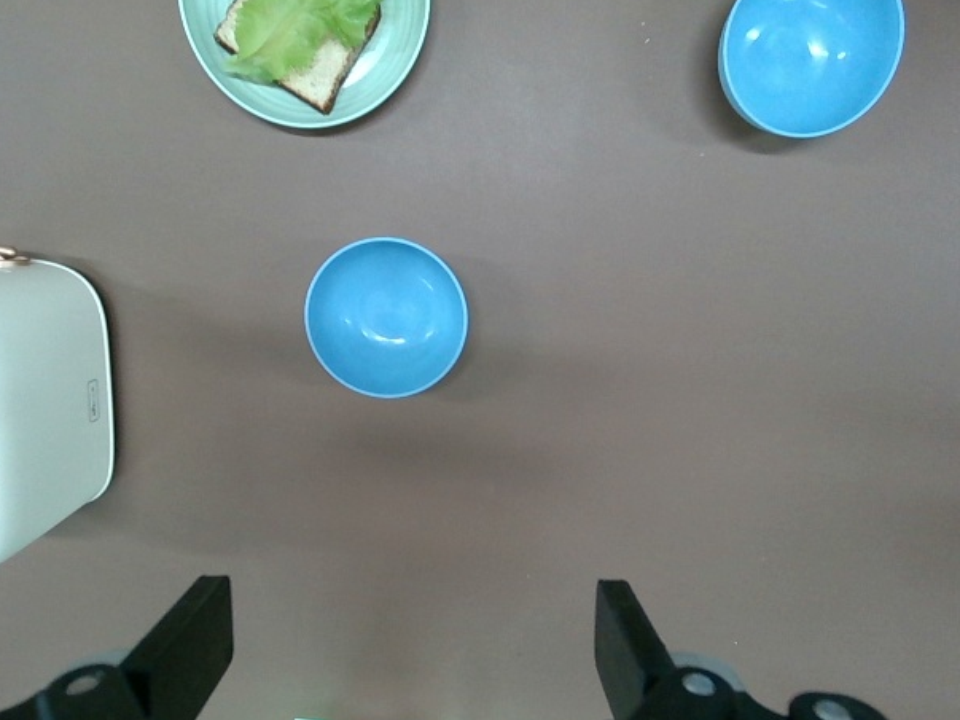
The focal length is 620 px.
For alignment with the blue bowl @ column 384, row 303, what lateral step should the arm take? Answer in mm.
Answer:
54 millimetres to the left.
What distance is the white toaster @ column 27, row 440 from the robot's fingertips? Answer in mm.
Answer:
Approximately 431 millimetres.
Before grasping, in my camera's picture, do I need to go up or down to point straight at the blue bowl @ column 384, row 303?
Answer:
Up.
